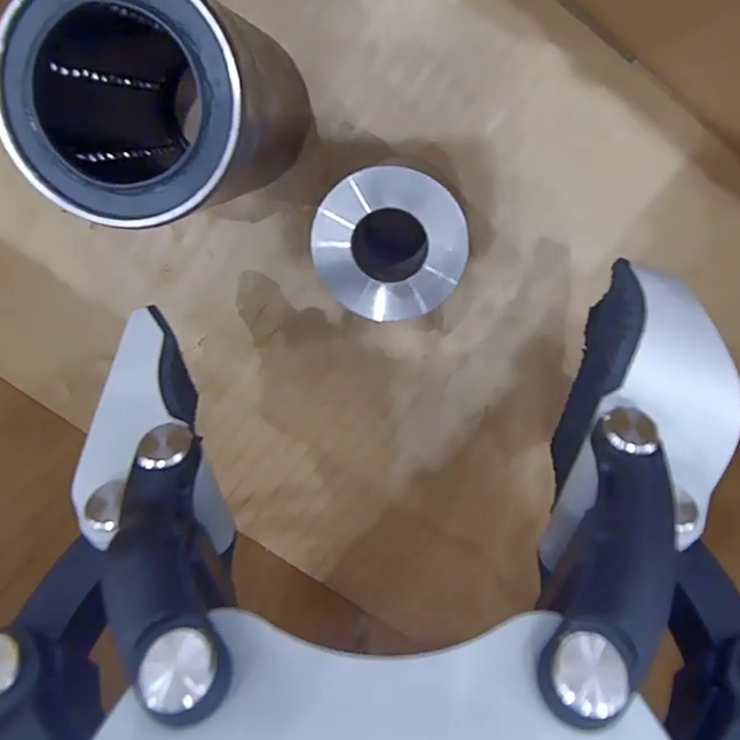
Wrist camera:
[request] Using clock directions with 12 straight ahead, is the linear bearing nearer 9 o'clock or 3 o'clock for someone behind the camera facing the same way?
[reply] 9 o'clock
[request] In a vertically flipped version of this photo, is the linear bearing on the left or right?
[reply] left
